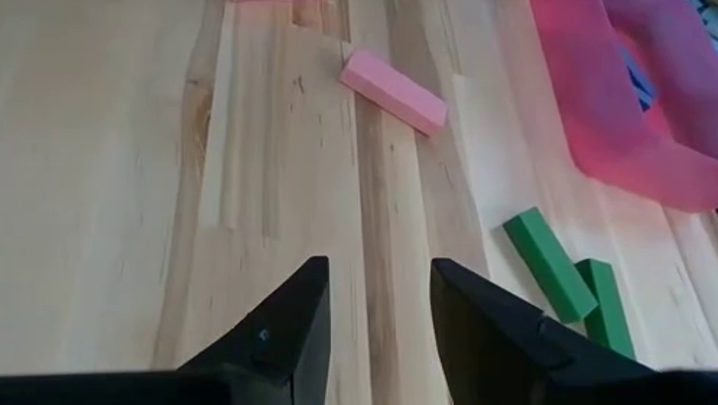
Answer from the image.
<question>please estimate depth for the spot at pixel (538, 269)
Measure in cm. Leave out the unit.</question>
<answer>30.5</answer>
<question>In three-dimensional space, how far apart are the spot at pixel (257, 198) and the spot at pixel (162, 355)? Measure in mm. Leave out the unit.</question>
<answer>85</answer>
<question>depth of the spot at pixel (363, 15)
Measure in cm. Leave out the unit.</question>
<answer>34.6</answer>
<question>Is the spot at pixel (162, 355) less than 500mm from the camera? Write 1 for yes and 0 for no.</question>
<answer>1</answer>
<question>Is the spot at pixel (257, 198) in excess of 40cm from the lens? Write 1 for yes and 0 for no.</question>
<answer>0</answer>
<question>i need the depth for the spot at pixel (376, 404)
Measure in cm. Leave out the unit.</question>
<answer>22.1</answer>
